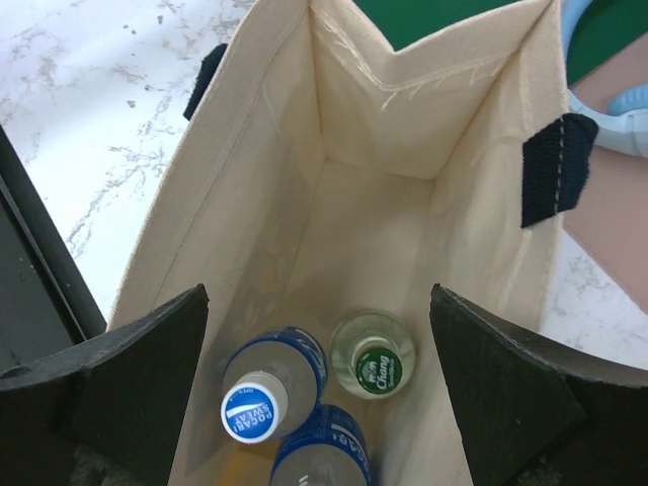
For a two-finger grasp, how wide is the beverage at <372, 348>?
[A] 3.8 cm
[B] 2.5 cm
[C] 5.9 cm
C
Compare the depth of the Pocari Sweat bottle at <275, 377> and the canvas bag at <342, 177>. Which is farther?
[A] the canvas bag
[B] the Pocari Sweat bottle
A
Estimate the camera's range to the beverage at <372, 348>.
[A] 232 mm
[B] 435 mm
A
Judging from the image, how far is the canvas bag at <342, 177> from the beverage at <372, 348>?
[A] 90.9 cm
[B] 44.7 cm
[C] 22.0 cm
C
